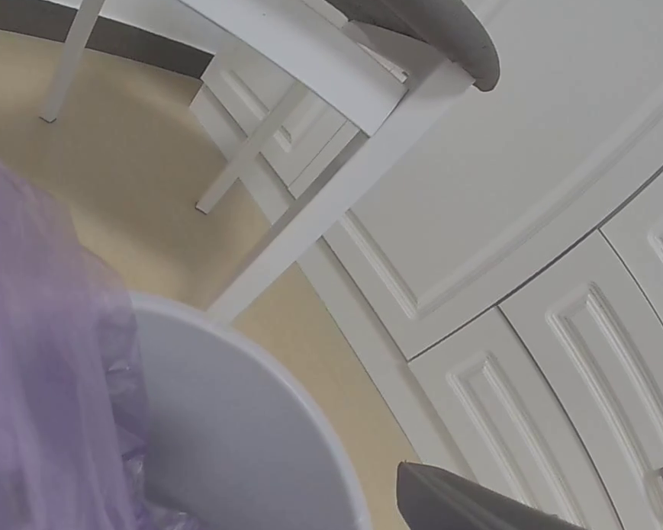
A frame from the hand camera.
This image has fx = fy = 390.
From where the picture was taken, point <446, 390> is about 662 mm away.
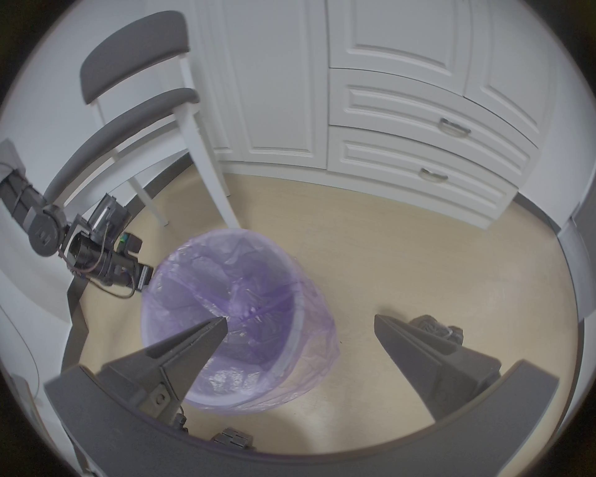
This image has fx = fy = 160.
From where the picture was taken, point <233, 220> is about 357 mm away.
